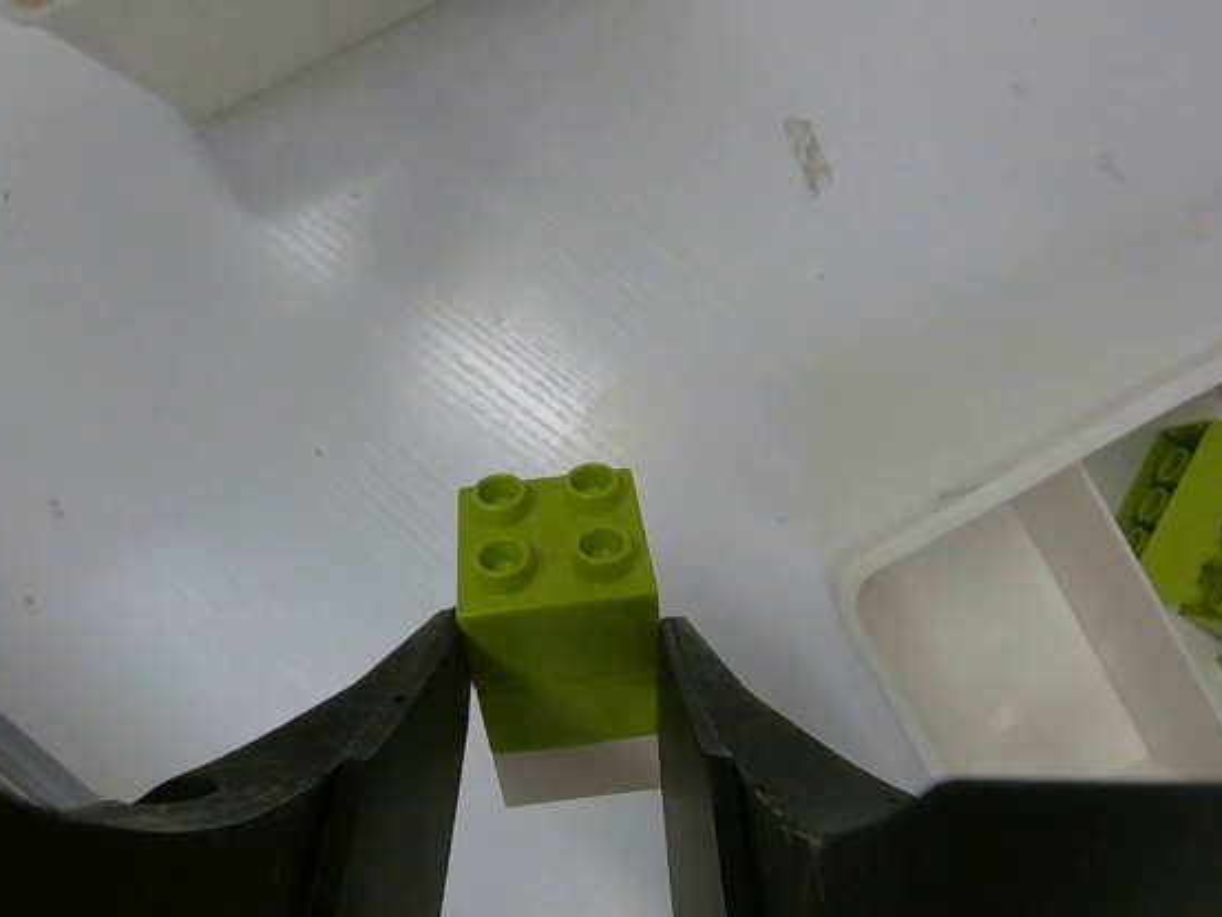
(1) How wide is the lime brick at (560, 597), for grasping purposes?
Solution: 3.1 cm
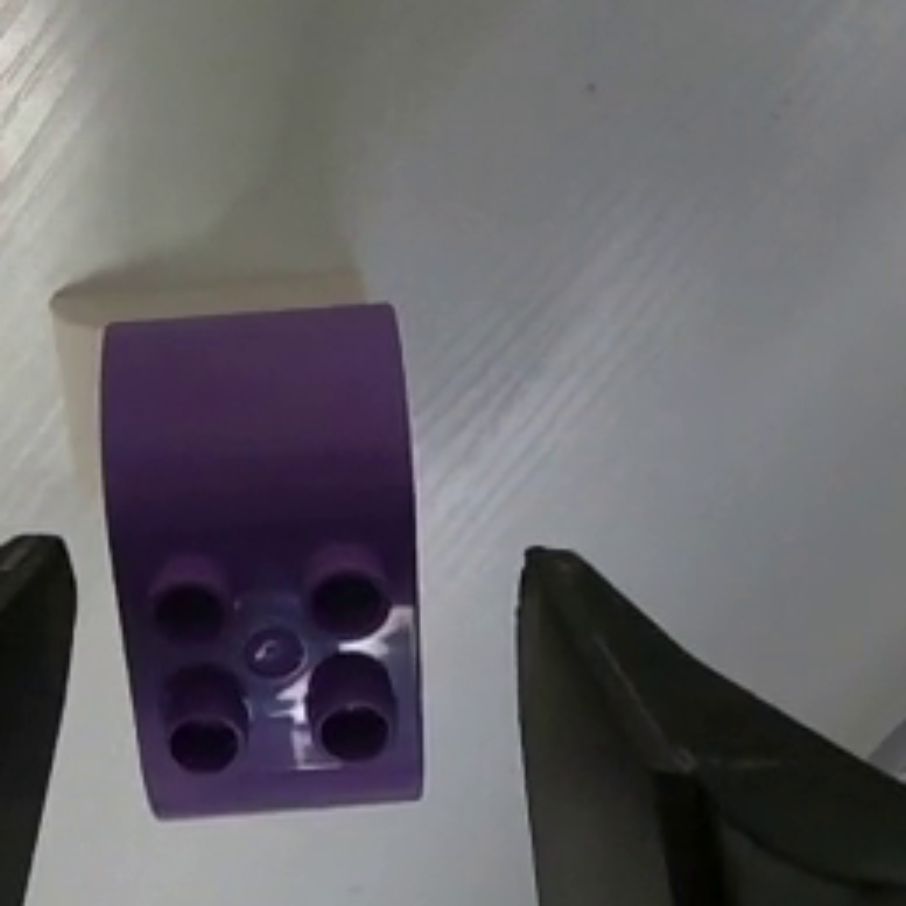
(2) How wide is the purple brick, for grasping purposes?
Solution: 3.1 cm
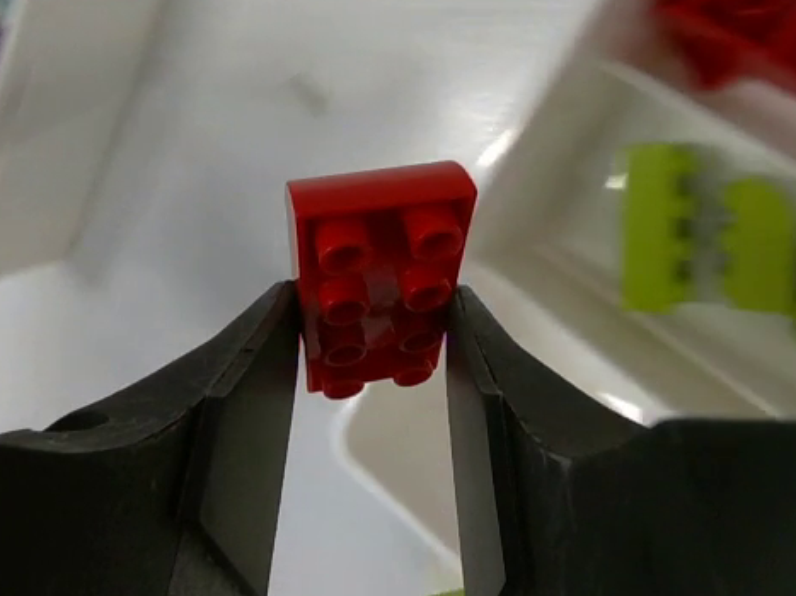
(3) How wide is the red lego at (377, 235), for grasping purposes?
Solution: 3.1 cm
